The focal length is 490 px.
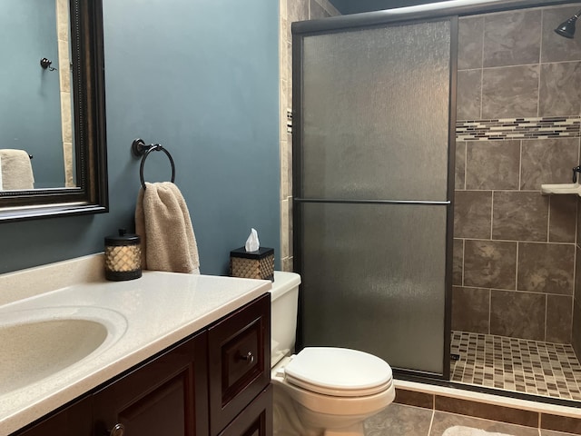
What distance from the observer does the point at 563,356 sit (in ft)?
9.81

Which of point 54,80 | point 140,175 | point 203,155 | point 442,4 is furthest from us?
point 442,4

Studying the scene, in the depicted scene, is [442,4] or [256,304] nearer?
[256,304]

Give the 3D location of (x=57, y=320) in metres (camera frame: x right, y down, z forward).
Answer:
(-0.49, 0.22, 1.04)

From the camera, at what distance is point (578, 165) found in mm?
3041

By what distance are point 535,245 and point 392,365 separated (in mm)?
1353

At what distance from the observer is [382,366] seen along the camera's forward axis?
190cm

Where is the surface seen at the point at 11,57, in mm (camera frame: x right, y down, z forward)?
(-662, -380, 1167)

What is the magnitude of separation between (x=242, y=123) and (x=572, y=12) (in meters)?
2.27

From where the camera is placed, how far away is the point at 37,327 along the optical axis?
1022 millimetres

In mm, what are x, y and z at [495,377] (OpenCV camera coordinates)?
(1101, 857, 2645)

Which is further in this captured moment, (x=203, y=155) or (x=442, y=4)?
(x=442, y=4)

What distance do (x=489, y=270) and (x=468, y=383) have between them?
1.05 m

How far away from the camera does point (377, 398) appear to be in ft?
5.73

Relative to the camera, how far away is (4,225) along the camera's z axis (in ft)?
3.73

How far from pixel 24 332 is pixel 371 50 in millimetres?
2103

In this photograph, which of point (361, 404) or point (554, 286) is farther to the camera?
point (554, 286)

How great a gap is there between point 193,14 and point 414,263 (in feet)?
5.15

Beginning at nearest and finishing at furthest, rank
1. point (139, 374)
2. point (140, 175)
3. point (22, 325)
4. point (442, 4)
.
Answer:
point (139, 374), point (22, 325), point (140, 175), point (442, 4)

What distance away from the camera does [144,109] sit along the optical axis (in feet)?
5.12

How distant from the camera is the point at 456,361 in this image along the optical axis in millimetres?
2881

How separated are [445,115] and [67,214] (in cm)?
180

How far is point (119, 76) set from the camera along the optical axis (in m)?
1.45
